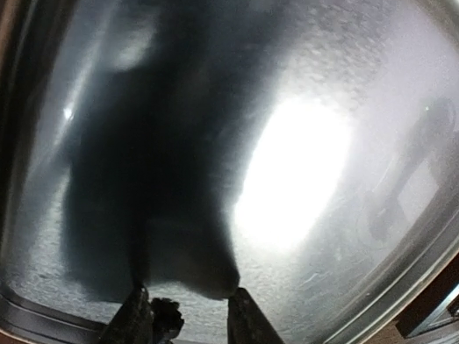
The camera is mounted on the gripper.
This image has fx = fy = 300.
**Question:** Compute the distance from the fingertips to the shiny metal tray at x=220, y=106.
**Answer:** It's 69 mm.

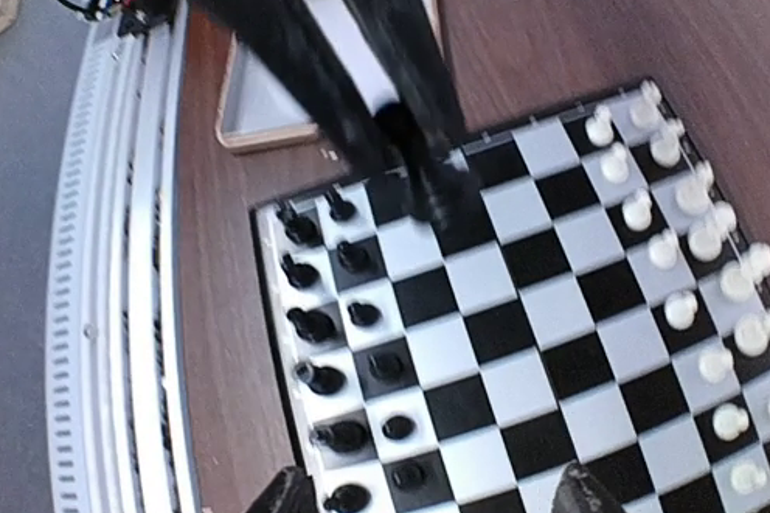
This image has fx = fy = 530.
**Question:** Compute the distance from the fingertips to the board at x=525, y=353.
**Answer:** It's 179 mm.

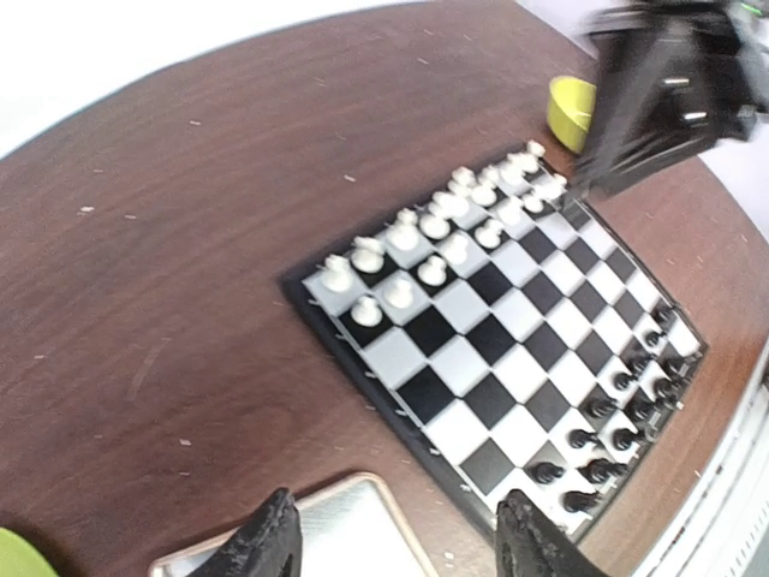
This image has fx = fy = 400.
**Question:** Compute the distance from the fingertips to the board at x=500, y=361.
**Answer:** It's 199 mm.

